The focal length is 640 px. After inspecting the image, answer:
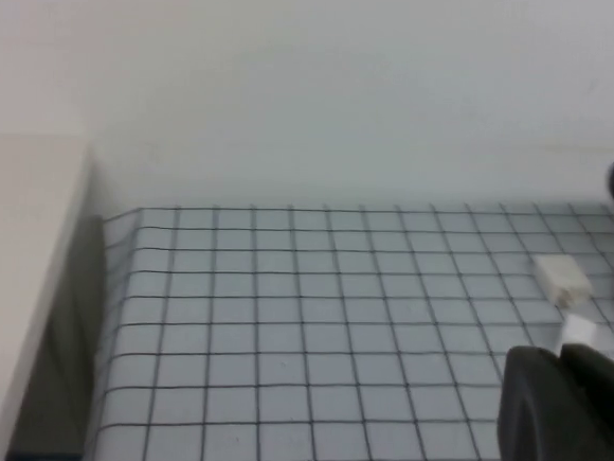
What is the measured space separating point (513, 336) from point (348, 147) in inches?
11.90

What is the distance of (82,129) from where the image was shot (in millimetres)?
756

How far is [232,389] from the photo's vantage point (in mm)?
609

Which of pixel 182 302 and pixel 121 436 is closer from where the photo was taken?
pixel 121 436

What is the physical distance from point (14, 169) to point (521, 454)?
2.430ft

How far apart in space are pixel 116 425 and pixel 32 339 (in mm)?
106

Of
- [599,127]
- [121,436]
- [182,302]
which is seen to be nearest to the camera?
[121,436]

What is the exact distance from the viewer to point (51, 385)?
3.306ft

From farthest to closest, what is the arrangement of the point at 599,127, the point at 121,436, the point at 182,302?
the point at 599,127 → the point at 182,302 → the point at 121,436

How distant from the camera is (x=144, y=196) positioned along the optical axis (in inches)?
32.52

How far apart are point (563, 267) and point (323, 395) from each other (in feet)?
1.091

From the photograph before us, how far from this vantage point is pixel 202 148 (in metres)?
0.790

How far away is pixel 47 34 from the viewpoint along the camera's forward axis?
67.8cm

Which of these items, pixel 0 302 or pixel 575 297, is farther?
pixel 575 297

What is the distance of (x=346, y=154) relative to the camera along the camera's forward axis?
817 millimetres

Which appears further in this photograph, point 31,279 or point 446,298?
point 446,298

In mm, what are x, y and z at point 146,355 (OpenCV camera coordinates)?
(-159, 124, 636)

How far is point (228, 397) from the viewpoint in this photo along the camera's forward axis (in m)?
0.601

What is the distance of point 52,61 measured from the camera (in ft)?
2.293

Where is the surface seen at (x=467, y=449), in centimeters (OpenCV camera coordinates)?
(14.2, 19.5, 57.2)

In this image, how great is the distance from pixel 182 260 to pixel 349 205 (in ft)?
0.799

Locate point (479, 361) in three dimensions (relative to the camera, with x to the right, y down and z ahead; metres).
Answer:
(0.175, 0.134, 0.656)

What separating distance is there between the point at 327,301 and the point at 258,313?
79 mm
